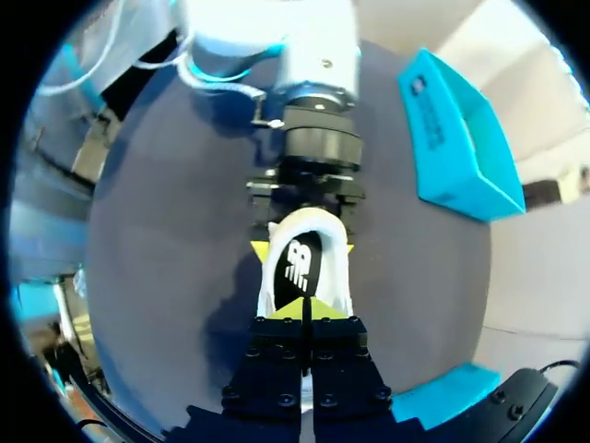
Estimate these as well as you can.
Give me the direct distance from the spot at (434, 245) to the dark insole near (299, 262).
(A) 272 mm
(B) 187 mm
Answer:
(A)
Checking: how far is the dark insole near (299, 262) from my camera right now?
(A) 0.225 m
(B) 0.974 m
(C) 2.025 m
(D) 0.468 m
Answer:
(A)
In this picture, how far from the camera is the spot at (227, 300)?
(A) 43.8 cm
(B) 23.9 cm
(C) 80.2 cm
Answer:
(B)
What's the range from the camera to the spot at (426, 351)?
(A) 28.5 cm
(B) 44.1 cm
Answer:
(A)
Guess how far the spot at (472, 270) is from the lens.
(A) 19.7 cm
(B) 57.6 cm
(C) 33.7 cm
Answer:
(C)
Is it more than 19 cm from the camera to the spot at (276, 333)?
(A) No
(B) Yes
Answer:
(A)
